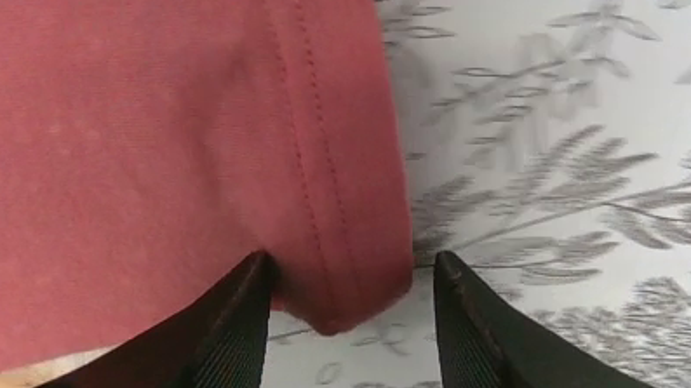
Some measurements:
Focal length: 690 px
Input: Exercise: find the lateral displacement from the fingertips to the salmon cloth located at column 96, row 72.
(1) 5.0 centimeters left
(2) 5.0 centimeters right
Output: 1
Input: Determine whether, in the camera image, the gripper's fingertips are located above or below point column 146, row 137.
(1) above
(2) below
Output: 2
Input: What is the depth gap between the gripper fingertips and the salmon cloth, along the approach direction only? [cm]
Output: 2.1 centimeters
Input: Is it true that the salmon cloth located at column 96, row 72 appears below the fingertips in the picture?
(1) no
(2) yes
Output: 1
